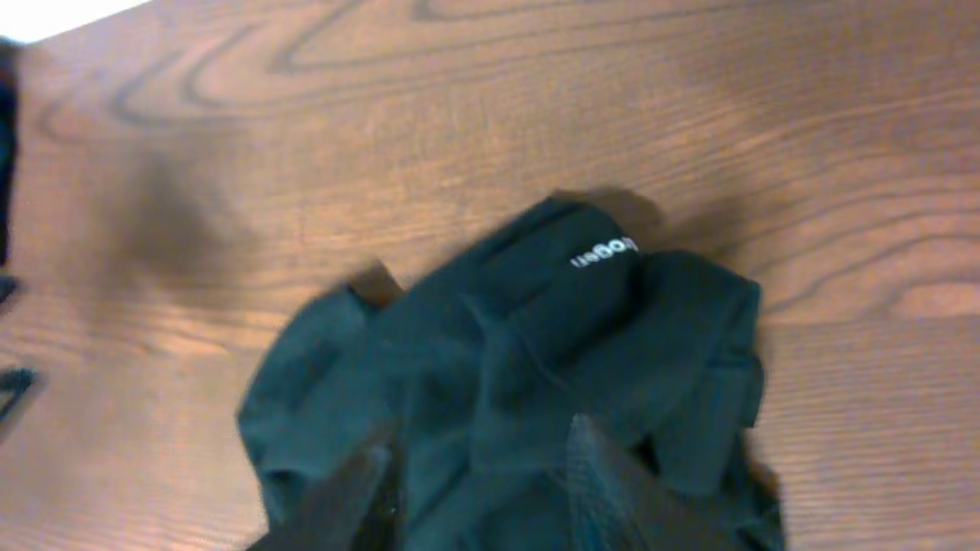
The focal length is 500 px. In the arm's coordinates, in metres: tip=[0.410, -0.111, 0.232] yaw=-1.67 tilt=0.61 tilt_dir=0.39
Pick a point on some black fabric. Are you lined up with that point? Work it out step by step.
Black fabric: at (562, 326)
Where the gripper would land if lowered straight down: (591, 373)
Offset right in the picture ≈ -0.016 m
Offset up in the picture ≈ 0.025 m
Picture right, in the arm's axes = (cos(yaw), sin(yaw)) = (cos(-1.67), sin(-1.67)) = (-0.099, -0.995)
Picture up, in the arm's axes = (-sin(yaw), cos(yaw)) = (0.995, -0.099)
Move = offset right · picture right + offset up · picture up = -0.016 · (-0.099, -0.995) + 0.025 · (0.995, -0.099) = (0.026, 0.013) m
Goal = tip + move = (0.410, -0.111) + (0.026, 0.013) = (0.436, -0.098) m
Length of the move = √(0.026² + 0.013²) = 0.029 m
Lined up (within 0.02 m)? 0.029 ≥ 0.02, so no
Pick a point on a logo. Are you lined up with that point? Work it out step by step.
Logo: at (604, 251)
Where the gripper would land if lowered straight down: (591, 373)
Offset right in the picture ≈ 0.006 m
Offset up in the picture ≈ 0.068 m
Picture right, in the arm's axes = (cos(yaw), sin(yaw)) = (cos(-1.67), sin(-1.67)) = (-0.099, -0.995)
Picture up, in the arm's axes = (-sin(yaw), cos(yaw)) = (0.995, -0.099)
Move = offset right · picture right + offset up · picture up = 0.006 · (-0.099, -0.995) + 0.068 · (0.995, -0.099) = (0.067, -0.013) m
Goal = tip + move = (0.410, -0.111) + (0.067, -0.013) = (0.477, -0.124) m
Length of the move = √(0.067² + (-0.013)²) = 0.068 m
Lined up (within 0.02 m)? 0.068 ≥ 0.02, so no
